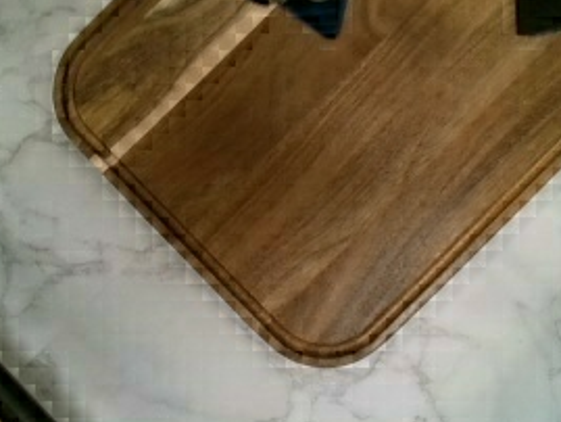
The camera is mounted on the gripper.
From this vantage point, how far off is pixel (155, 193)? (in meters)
0.46

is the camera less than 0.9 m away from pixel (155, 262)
Yep

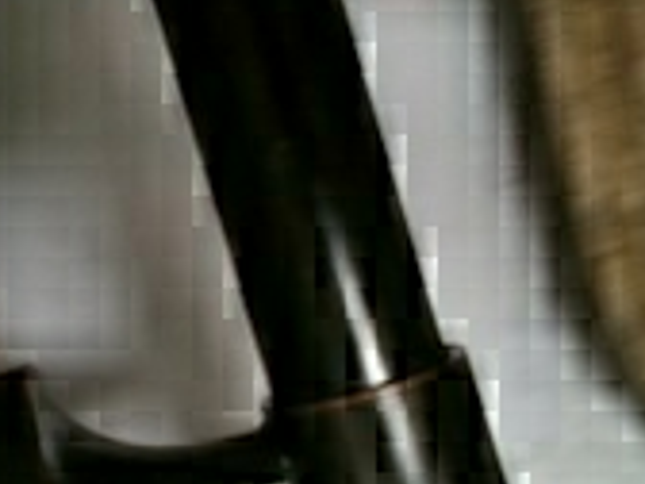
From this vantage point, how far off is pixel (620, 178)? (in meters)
0.22

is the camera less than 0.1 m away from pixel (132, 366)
Nope

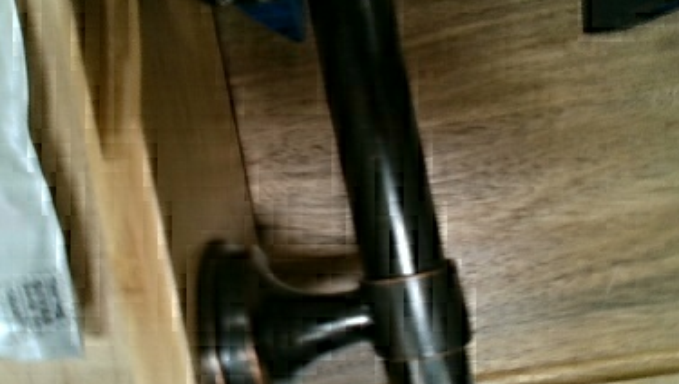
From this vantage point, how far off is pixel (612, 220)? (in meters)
0.20

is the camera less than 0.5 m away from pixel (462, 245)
Yep

